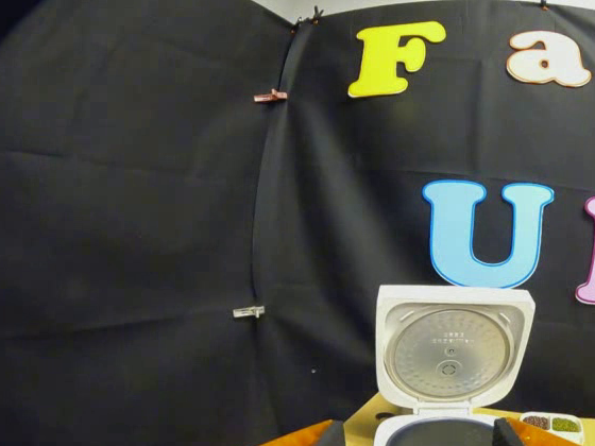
what depth is the spot at (171, 137) at
In m, please.
0.833 m
Of the spot at (342, 243) and the spot at (515, 313), is the latter farther from the camera? Answer yes or no.
no
Can you tell how far the spot at (356, 113) is from the camera? In m, please.
0.953 m
